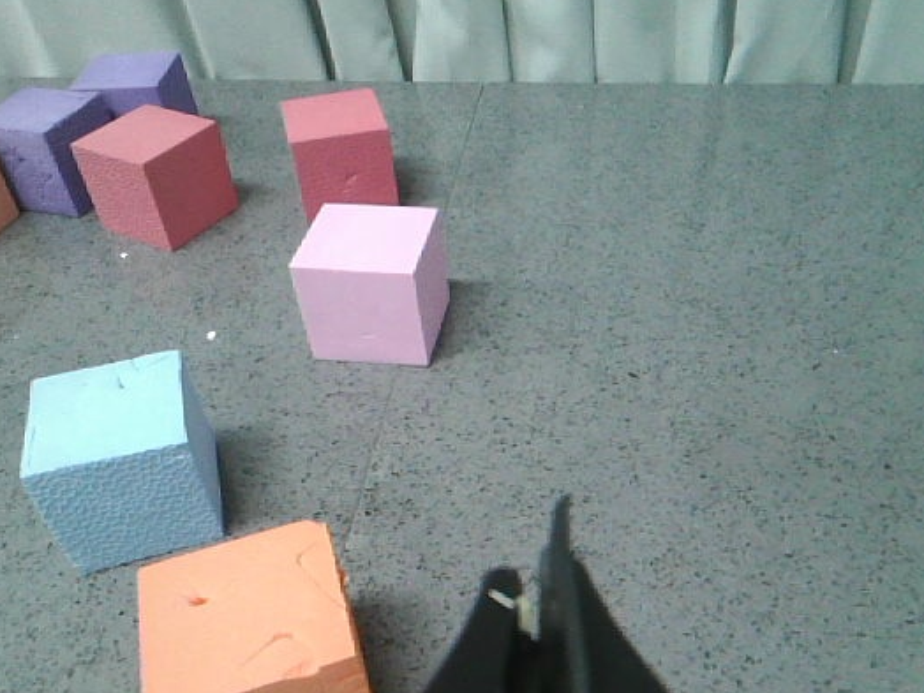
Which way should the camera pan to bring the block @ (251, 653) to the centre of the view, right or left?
left
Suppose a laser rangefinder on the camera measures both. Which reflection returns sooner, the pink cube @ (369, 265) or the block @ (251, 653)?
the block
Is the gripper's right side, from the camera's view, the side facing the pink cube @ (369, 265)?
no
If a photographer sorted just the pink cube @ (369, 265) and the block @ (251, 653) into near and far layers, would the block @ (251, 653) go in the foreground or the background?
the foreground
